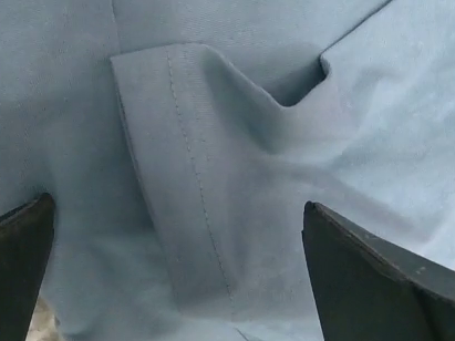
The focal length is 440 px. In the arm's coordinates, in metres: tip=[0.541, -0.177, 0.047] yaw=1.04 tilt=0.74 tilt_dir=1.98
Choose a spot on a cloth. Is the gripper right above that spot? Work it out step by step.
Cloth: pixel (187, 63)
Going straight down, the gripper lands at: (161, 195)
Gap right in the picture ≈ 0.013 m
Gap up in the picture ≈ 0.046 m
Picture right, in the arm's axes = (cos(yaw), sin(yaw)) = (cos(1.04), sin(1.04)) = (0.506, 0.862)
Picture up, in the arm's axes = (-sin(yaw), cos(yaw)) = (-0.862, 0.506)
Move = gap right · picture right + gap up · picture up = 0.013 · (0.506, 0.862) + 0.046 · (-0.862, 0.506) = (-0.033, 0.034) m
Goal = tip + move = (0.541, -0.177) + (-0.033, 0.034) = (0.508, -0.143) m
Length of the move = √((-0.033)² + 0.034²) = 0.047 m
Lined up (within 0.02 m)? 0.047 ≥ 0.02, so no
